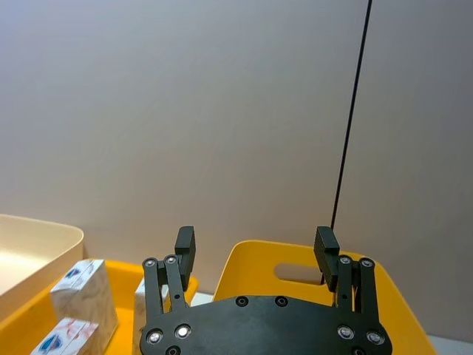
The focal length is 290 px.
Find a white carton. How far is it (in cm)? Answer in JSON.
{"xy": [81, 296], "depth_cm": 31.2}
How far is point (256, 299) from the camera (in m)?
0.120
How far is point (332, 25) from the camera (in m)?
0.351
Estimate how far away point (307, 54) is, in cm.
36.5
